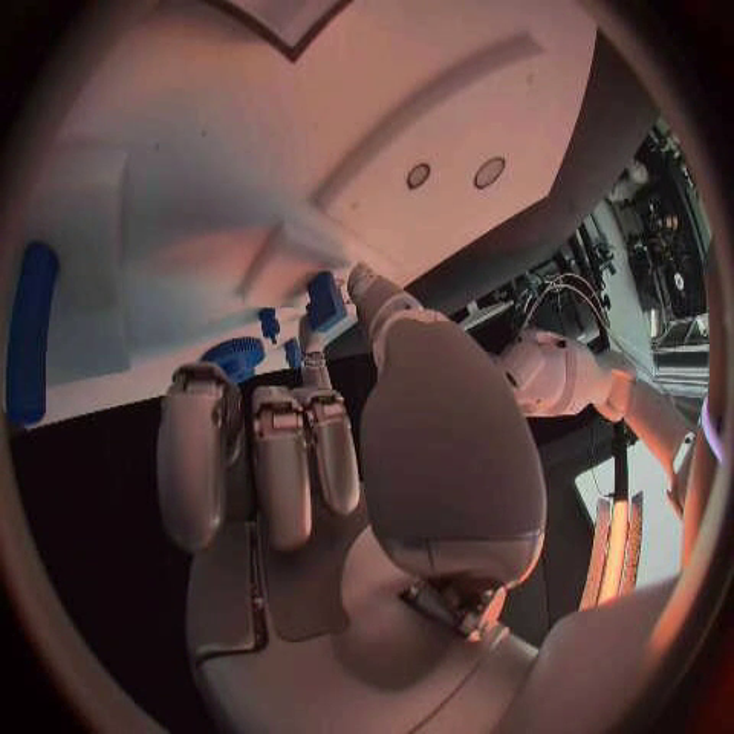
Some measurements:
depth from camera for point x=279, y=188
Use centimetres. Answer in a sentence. Point x=279, y=188 is at a depth of 6.4cm.
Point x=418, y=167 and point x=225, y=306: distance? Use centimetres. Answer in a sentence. The actual distance between point x=418, y=167 and point x=225, y=306 is close to 12.4cm.
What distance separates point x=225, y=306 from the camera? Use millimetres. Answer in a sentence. Point x=225, y=306 appears at a camera distance of 111mm.
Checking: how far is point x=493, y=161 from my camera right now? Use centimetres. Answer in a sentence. The depth of point x=493, y=161 is 7.6cm.
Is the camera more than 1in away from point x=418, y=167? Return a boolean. true
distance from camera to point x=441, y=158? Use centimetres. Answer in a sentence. The depth of point x=441, y=158 is 7.0cm.
